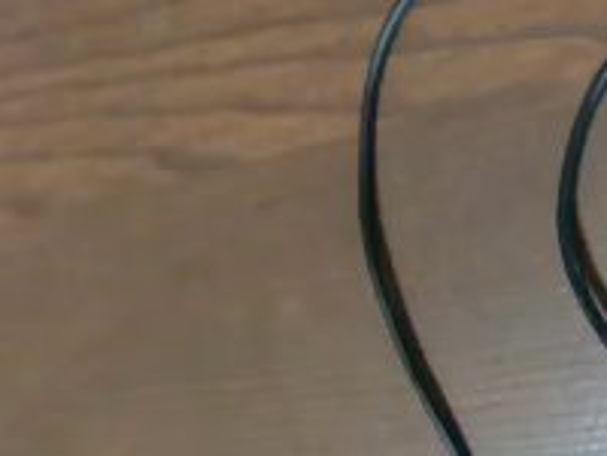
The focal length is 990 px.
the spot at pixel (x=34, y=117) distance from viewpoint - 42.9cm
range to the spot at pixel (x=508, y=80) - 30.9cm
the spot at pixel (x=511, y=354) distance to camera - 31.5cm
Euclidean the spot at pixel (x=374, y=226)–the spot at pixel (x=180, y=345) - 10.1cm
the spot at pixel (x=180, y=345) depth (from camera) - 39.6cm
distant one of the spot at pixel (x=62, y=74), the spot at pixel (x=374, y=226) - The spot at pixel (x=62, y=74)
